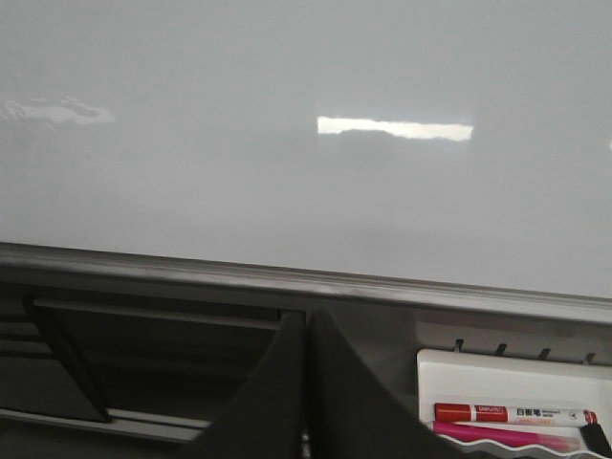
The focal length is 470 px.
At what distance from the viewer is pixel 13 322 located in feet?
1.71

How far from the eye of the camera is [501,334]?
0.44 m

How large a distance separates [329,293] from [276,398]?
29.1cm

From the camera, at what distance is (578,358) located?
0.45m

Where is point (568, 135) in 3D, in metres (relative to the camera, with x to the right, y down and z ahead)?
(0.170, -0.055, 0.312)

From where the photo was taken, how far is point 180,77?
34.8 cm

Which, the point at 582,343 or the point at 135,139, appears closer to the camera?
the point at 135,139

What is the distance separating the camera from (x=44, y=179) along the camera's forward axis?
0.38 m

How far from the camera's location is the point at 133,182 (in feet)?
1.22

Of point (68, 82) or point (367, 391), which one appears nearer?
point (367, 391)

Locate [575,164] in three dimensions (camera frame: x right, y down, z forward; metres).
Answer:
(0.177, -0.036, 0.316)

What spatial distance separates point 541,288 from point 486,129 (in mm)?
124

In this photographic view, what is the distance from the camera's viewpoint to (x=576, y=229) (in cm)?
32.7

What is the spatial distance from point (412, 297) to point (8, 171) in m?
0.34

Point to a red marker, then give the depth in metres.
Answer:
(511,413), 0.431 metres

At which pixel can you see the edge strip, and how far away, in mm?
[306, 277], 366 mm

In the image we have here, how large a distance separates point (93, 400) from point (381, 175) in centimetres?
54.1

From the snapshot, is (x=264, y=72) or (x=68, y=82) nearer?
(x=264, y=72)

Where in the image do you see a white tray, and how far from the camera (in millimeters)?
(516, 392), 446 millimeters

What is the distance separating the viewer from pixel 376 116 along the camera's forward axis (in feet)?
1.08
